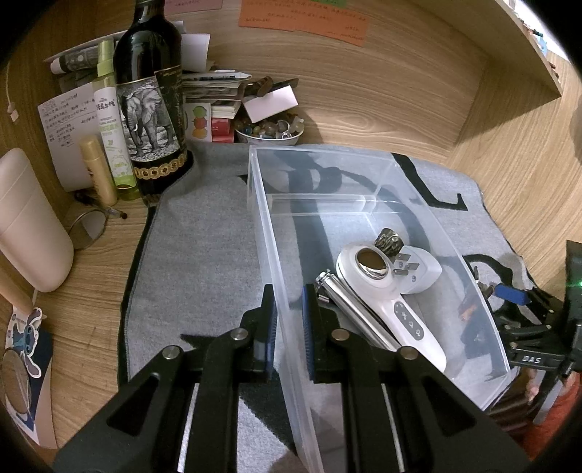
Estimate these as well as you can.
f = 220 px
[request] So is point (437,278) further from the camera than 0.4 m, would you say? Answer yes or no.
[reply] no
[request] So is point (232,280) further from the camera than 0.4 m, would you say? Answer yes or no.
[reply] no
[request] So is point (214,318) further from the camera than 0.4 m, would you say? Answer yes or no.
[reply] no
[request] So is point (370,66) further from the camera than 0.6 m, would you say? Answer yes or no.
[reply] no
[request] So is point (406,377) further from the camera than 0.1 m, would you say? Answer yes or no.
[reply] no
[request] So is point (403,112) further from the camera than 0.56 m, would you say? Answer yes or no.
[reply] no
